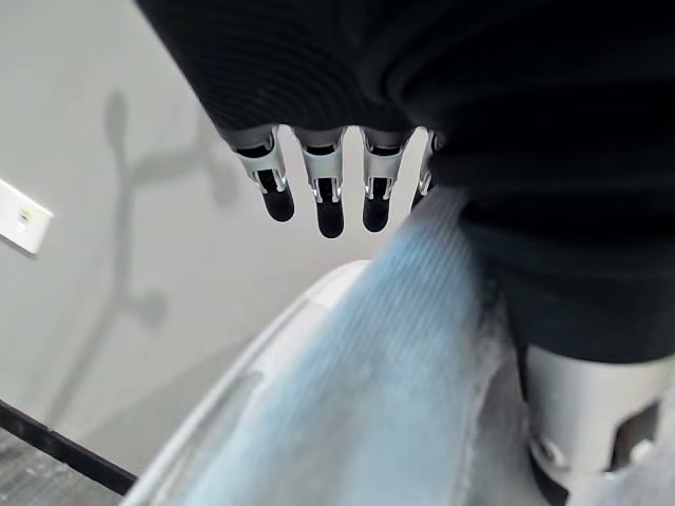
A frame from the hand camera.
Of the two, pixel (341, 86) and pixel (187, 290), which is closest to the camera?
Answer: pixel (341, 86)
How much distance separates the camera from pixel (115, 399) in inches? Just the number.
Answer: 19.5
whats closer to the camera pixel (265, 140) or pixel (575, 464)
Answer: pixel (575, 464)
In this picture, how far from the camera is pixel (402, 365) in inches? Just the number.
Answer: 3.1
Taking depth into account, what's the distance between pixel (187, 290) and pixel (115, 399) in inches? Just the number.
Answer: 8.1
Camera distance of pixel (465, 381) in inches? Just the number.
Answer: 3.3
So how far is pixel (465, 381) from pixel (575, 464) in inches? Just the number.
Answer: 1.2
